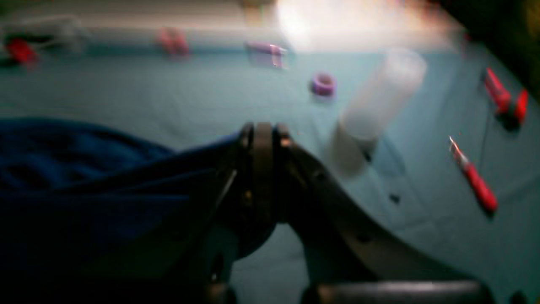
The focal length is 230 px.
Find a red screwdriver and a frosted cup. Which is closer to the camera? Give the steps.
Red screwdriver: pixel (484, 194), depth ≈ 36.6 cm
Frosted cup: pixel (394, 81), depth ≈ 32.3 cm
Depths: 32.3 < 36.6
Answer: frosted cup
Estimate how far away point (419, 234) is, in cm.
31.8
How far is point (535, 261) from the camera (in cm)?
32.7
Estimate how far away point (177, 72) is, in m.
0.425
